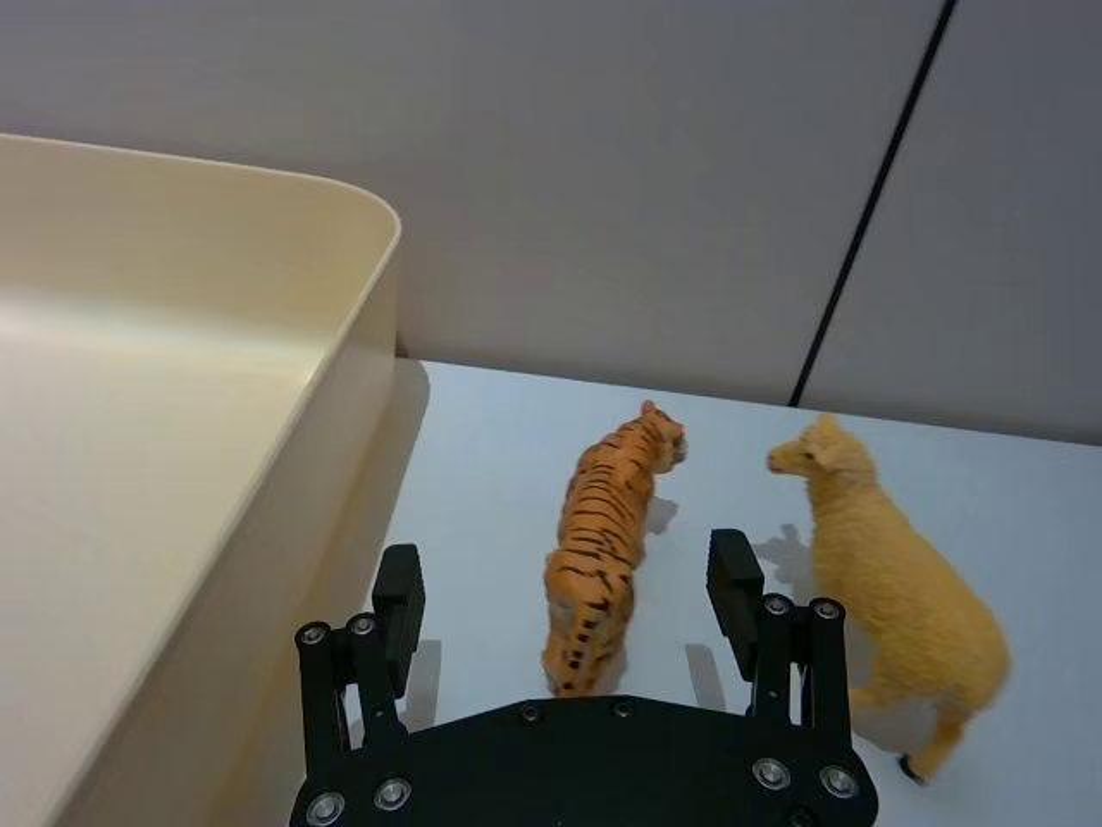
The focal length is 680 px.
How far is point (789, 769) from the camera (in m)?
0.101
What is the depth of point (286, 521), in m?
0.173
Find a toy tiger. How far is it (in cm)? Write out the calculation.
Position in the image: (608, 519)
Endpoints: (558, 534), (640, 560)
Size in pixels = sqrt((640 - 558)**2 + (560 - 534)**2) = 86 px
Real size ~ 2.5 cm
Distance from the camera = focal length * real size / size in pixels = 680 * 2.5 / 86 = 19.8 cm
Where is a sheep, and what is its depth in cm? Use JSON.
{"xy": [896, 593], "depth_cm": 17.4}
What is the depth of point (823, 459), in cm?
21.0
